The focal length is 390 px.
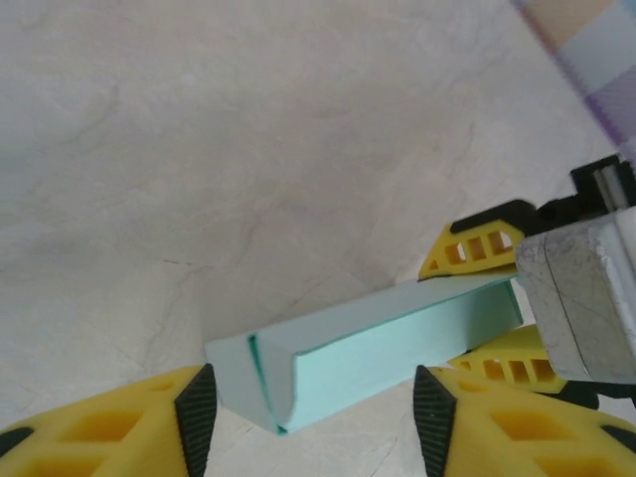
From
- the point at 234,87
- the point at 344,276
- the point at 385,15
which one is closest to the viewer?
the point at 344,276

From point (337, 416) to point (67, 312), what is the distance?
179 mm

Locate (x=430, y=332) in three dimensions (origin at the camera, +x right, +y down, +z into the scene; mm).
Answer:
(55, 43, 181)

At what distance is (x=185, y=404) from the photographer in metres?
0.076

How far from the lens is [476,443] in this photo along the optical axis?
0.207 ft

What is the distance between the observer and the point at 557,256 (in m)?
0.107

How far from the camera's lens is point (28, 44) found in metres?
0.270

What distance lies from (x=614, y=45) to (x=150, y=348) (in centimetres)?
70.6

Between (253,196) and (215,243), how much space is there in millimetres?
49

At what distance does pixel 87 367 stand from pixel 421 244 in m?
0.262

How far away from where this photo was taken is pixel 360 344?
15.8 cm

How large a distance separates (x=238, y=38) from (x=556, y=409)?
1.191ft

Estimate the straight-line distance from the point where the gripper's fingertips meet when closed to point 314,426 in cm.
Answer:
18.1

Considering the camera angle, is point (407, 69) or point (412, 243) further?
point (407, 69)

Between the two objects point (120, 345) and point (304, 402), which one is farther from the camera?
point (120, 345)

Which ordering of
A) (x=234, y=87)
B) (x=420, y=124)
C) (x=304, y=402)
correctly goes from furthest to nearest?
(x=420, y=124) > (x=234, y=87) > (x=304, y=402)

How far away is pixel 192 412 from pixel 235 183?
0.229 m

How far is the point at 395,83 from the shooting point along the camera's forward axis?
0.403 meters

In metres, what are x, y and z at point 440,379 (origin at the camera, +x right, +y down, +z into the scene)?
(0.027, 0.029, 0.081)

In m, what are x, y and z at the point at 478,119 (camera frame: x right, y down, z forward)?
(0.187, -0.135, 0.437)

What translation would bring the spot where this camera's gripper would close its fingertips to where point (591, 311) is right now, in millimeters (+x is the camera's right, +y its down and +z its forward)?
(72, -16, 8)

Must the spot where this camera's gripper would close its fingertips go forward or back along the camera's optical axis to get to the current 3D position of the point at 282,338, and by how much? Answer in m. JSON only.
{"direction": "forward", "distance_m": 0.060}

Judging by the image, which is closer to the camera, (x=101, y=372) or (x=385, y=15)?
(x=101, y=372)

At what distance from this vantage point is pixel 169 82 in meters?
0.302

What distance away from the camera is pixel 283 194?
1.001ft

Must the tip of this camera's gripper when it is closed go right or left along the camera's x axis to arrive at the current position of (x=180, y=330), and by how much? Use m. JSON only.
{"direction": "left", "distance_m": 0.083}

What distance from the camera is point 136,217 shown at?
0.841ft
